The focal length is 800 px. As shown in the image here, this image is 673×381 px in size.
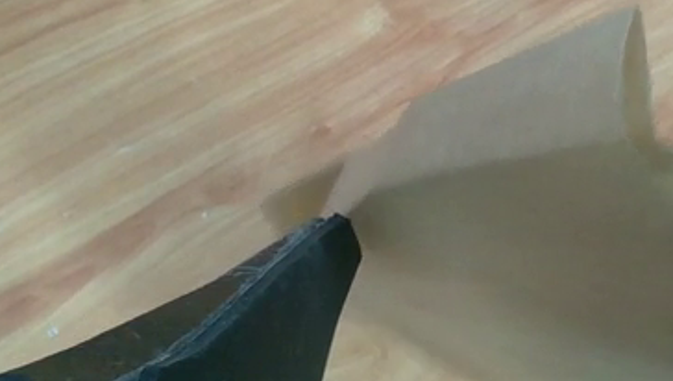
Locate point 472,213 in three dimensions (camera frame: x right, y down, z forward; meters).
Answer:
(0.024, 0.004, 0.139)

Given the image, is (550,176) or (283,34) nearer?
(550,176)

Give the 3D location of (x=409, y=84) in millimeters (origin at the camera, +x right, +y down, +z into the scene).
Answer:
(37, -53, 398)

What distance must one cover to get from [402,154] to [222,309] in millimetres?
55

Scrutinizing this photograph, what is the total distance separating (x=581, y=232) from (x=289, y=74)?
0.867 ft

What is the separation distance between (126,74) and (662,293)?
0.907 ft

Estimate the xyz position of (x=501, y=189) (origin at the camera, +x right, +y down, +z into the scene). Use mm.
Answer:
(28, 0, 133)

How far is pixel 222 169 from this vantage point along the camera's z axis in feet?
1.186

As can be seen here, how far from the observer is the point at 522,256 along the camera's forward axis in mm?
139

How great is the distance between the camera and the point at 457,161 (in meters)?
0.136

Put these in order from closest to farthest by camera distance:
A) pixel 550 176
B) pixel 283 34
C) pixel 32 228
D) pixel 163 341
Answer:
pixel 163 341 < pixel 550 176 < pixel 32 228 < pixel 283 34

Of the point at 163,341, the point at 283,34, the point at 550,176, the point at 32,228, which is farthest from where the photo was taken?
the point at 283,34

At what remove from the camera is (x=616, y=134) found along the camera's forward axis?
0.119 meters

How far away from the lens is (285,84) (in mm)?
379

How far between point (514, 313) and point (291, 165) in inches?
9.08

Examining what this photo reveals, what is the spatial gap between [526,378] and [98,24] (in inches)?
10.43

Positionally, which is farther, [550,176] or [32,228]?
[32,228]

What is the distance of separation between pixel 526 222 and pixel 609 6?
35.9 cm

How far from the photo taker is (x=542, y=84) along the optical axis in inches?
5.25

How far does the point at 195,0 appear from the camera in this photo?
14.80 inches

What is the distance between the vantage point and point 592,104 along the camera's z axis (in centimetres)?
12.3

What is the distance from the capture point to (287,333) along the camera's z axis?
122 millimetres

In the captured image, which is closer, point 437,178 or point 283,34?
point 437,178
